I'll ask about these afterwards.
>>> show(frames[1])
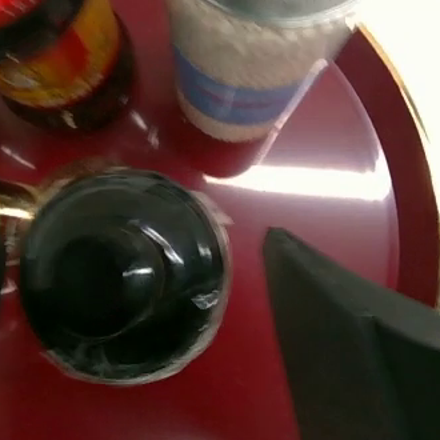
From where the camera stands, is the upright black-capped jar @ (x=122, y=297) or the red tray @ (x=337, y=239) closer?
The upright black-capped jar.
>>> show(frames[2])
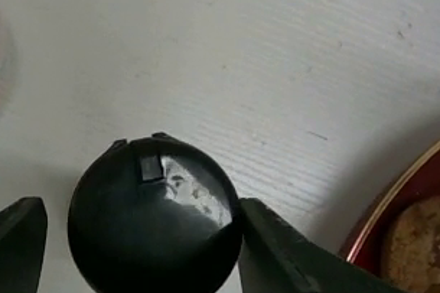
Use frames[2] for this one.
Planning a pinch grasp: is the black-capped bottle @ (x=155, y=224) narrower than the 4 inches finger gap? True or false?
True.
